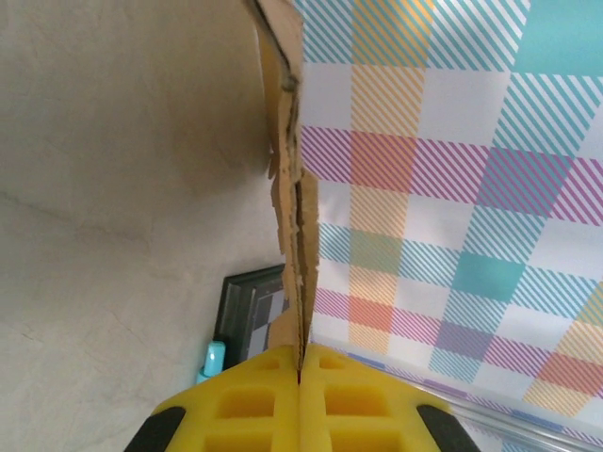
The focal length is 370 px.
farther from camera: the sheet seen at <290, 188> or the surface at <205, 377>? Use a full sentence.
From the camera's viewpoint, the farther of the sheet seen at <290, 188> and the surface at <205, 377> is the surface at <205, 377>.
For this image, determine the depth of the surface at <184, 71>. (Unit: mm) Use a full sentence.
The range from the camera to the surface at <184, 71> is 301mm.
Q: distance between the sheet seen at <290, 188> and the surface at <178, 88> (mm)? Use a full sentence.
A straight line from the sheet seen at <290, 188> to the surface at <178, 88> would be 267mm long.
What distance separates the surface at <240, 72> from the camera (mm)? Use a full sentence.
Along the camera's viewing axis, the surface at <240, 72> is 373mm out.
